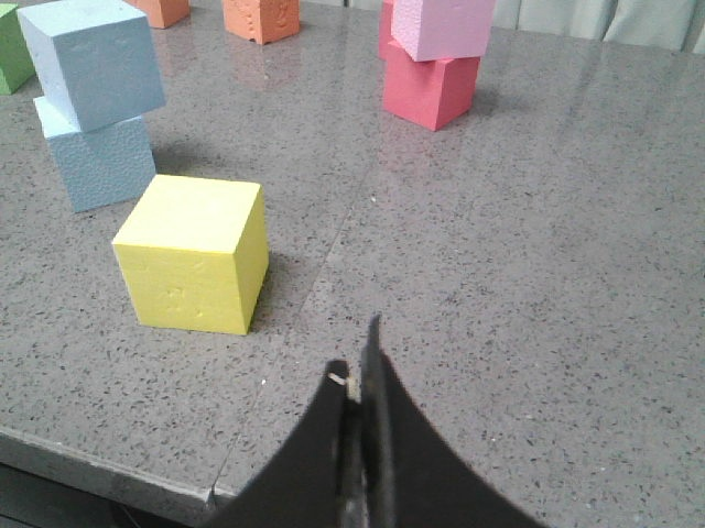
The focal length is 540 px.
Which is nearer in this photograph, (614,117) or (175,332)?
(175,332)

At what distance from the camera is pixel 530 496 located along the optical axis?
24.1 cm

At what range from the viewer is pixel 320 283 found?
33.5 cm

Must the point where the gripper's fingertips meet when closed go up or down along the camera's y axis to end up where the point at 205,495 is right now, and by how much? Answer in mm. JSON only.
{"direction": "down", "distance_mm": 74}

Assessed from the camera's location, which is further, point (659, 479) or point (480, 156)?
point (480, 156)

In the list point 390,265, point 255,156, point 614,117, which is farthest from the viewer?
point 614,117

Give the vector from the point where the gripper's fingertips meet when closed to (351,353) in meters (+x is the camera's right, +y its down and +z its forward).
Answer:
(-0.001, 0.024, 0.179)

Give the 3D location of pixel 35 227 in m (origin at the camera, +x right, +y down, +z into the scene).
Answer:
(-0.209, -0.016, 0.365)

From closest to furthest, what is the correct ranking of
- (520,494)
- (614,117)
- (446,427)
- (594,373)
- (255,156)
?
(520,494) < (446,427) < (594,373) < (255,156) < (614,117)

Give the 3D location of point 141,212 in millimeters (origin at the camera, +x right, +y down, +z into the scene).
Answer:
(-107, -20, 282)

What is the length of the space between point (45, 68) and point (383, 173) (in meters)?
0.239

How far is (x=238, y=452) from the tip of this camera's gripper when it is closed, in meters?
0.158

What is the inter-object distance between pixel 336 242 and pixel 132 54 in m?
0.173

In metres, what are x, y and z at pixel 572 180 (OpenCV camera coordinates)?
(0.175, -0.055, 0.429)

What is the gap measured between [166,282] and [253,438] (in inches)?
3.54

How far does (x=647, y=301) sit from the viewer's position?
1.089ft

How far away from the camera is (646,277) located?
1.144 ft

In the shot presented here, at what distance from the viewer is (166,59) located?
1.879 ft

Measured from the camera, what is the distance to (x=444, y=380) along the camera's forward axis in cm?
28.5

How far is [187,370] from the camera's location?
0.932 ft

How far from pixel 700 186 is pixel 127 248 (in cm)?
42.0

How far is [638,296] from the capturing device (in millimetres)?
336

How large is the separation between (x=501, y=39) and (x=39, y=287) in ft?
1.844

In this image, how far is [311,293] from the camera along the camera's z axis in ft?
1.076

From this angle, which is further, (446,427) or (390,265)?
(390,265)

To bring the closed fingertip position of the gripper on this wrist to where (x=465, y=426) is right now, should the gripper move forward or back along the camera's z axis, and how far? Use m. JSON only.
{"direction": "forward", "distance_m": 0.149}

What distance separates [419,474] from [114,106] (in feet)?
1.125
